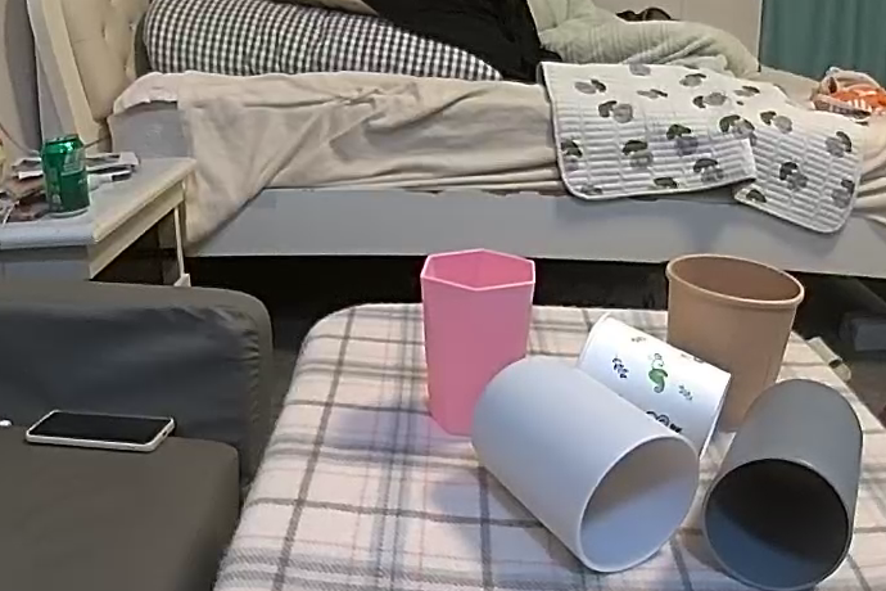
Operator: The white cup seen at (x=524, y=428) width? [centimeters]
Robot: 6.5cm
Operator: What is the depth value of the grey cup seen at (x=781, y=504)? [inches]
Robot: 15.4in
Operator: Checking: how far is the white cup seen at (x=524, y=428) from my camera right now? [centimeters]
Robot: 36.5cm
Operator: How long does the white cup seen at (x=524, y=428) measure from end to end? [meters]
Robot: 0.117m
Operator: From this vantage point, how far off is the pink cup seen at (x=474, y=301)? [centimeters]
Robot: 41.8cm
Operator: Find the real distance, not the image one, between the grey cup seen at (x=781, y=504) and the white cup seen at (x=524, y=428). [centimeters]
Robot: 15.1cm
